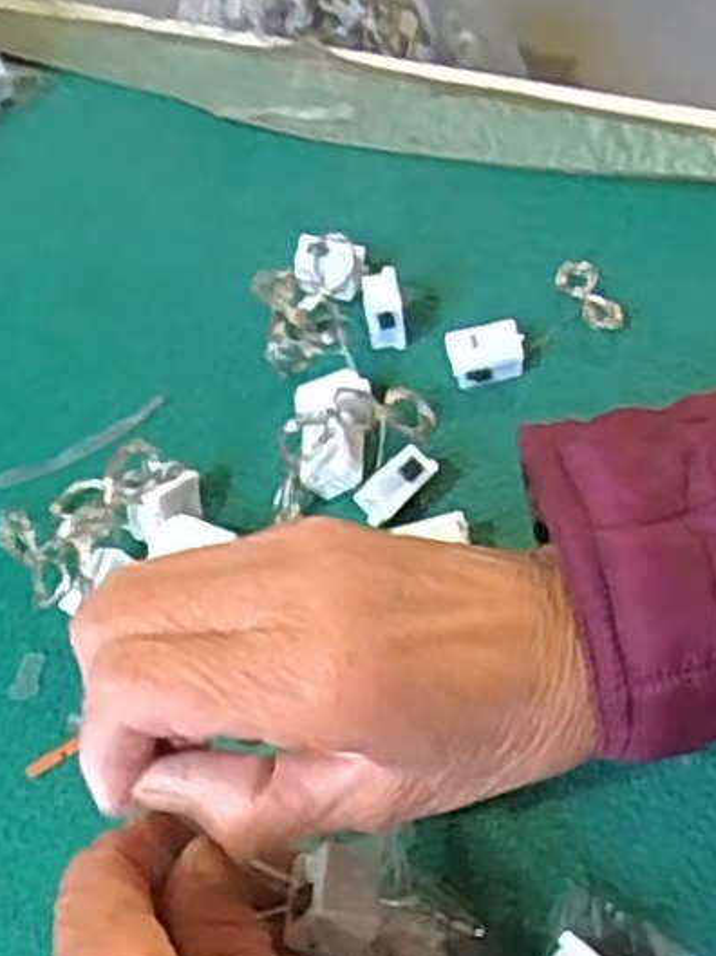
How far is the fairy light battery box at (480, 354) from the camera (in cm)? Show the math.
Edges: (446, 357), (525, 341)
Real span ≈ 3.0 cm
Span in the image = √((525 - 446)² + (357 - 341)²) = 81 px
Focal length ≈ 1140 px
Depth = focal length · real span / span in the image = 1140 · 3.0 / 81 = 42.2 cm
